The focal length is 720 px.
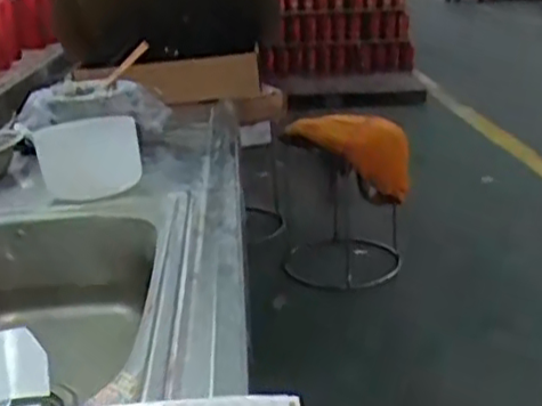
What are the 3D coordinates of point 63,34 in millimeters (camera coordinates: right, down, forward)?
(-395, -320, 1393)

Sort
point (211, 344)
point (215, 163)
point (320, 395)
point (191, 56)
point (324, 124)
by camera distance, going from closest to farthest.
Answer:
point (211, 344) → point (215, 163) → point (191, 56) → point (320, 395) → point (324, 124)

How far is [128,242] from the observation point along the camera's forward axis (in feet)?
2.78

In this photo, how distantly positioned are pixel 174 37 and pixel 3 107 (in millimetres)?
361

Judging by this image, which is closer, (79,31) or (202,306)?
(202,306)

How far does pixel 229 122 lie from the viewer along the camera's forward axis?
3.802ft

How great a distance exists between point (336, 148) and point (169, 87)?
726mm

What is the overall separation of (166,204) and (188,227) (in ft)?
0.26

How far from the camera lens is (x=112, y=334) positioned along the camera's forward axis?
0.82 m

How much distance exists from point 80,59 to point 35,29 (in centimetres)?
62.5

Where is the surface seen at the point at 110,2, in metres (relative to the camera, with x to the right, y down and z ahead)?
(-0.285, -0.355, 1.293)

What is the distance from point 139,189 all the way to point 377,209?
139.5cm

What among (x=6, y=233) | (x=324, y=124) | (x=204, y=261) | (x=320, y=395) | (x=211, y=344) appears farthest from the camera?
(x=324, y=124)

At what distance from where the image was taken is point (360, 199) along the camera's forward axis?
2180 mm

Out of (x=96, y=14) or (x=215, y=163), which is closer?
(x=215, y=163)

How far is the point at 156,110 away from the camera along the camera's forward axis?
1.08 m

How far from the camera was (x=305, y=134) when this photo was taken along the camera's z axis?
81.21 inches

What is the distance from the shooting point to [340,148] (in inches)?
78.91

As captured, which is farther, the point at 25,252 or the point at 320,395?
the point at 320,395

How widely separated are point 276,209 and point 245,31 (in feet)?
4.61

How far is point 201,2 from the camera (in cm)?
123.5

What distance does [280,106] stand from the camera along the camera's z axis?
7.093 feet

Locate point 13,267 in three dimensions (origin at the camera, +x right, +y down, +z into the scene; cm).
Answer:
(-30.4, 7.6, 86.5)
